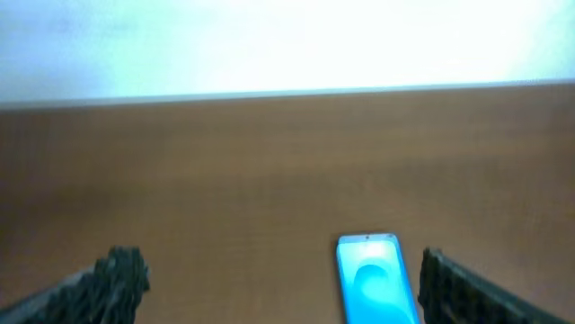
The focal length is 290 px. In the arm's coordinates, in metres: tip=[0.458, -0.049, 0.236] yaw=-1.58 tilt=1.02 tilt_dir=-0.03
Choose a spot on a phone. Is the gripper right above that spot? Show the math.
Phone: at (378, 297)
Spot straight below the gripper: (275, 321)
Gap right in the picture ≈ 0.108 m
Gap up in the picture ≈ 0.023 m
Picture right, in the arm's axes = (cos(yaw), sin(yaw)) = (cos(-1.58), sin(-1.58)) = (-0.009, -1.000)
Picture up, in the arm's axes = (-sin(yaw), cos(yaw)) = (1.000, -0.009)
Move = gap right × picture right + gap up × picture up = 0.108 × (-0.009, -1.000) + 0.023 × (1.000, -0.009) = (0.022, -0.108) m
Goal = tip + move = (0.458, -0.049) + (0.022, -0.108) = (0.480, -0.157) m
Distance to move = √(0.022² + (-0.108)²) = 0.110 m
Lined up (within 0.02 m)? 0.110 ≥ 0.02, so no
